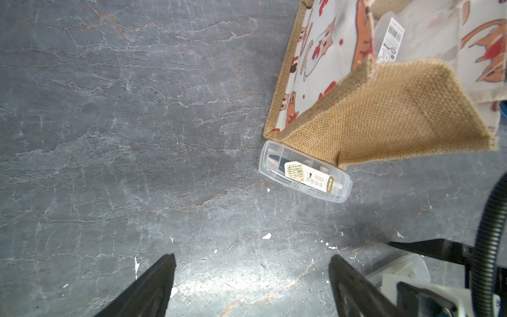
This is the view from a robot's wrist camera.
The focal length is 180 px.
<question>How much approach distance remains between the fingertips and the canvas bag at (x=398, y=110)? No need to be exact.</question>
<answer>Close to 0.10 m.</answer>
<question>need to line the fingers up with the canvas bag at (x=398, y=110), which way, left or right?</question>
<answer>From what I can see, right.</answer>
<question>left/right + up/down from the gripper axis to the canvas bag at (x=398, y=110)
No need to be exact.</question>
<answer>It's 0.13 m right and 0.05 m up.</answer>
